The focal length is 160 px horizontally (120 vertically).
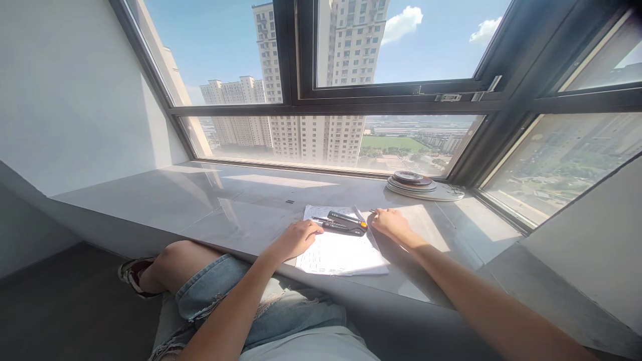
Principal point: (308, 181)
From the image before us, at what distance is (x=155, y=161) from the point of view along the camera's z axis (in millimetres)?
1073

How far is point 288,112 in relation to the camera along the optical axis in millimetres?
822

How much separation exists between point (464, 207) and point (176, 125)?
1.715 metres

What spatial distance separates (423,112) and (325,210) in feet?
2.224

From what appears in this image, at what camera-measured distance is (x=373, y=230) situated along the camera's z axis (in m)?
0.465

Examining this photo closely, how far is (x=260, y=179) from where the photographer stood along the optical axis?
0.848 meters

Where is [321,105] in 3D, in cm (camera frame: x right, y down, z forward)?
(6.3, -48.2, 74.6)

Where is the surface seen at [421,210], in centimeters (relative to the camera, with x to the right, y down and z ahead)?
(41.8, 14.5, 57.3)

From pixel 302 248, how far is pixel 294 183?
1.474 ft

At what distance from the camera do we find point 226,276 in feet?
1.232

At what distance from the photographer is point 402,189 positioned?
703 mm

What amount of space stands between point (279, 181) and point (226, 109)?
2.184 feet

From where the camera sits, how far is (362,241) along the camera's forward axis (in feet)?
1.436

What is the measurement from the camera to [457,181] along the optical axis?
0.780m

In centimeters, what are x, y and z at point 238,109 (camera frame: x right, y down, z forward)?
(-40.0, -54.4, 89.4)

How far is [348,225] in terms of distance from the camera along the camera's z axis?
46.0cm
